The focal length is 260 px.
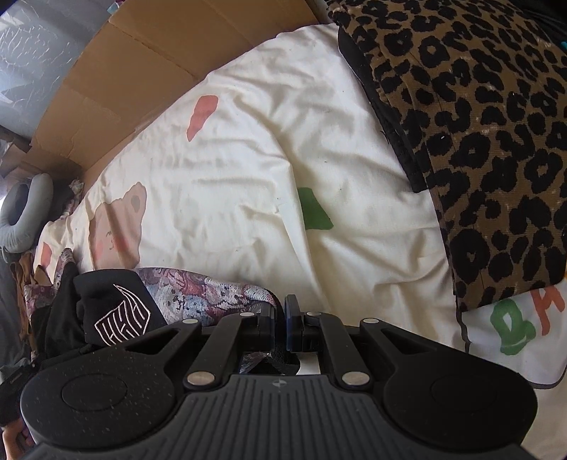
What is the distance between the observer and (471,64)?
0.11 m

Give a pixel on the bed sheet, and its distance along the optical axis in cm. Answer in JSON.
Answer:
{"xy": [248, 159], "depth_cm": 25.1}

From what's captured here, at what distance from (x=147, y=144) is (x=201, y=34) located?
202 millimetres

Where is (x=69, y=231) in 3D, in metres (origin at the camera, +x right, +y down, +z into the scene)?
(-0.493, -0.025, 0.481)

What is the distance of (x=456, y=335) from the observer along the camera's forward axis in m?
0.13

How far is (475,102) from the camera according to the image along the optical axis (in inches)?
4.42

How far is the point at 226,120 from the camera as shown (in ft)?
0.94

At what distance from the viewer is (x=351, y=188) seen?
19.2 centimetres

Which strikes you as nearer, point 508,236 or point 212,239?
point 508,236

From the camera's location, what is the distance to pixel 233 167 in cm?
26.3

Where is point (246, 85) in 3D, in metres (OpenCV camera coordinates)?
(-0.040, -0.188, 0.279)

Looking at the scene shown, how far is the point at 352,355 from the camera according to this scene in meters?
0.07

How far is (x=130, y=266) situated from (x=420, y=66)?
0.37 meters

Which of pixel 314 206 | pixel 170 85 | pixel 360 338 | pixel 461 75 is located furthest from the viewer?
pixel 170 85

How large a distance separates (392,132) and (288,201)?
0.323ft

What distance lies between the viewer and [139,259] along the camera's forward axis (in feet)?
1.02

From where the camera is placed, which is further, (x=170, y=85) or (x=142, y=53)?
(x=170, y=85)

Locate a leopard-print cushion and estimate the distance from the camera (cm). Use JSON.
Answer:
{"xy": [488, 124], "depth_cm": 11.2}

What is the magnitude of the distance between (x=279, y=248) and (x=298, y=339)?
11.5 centimetres
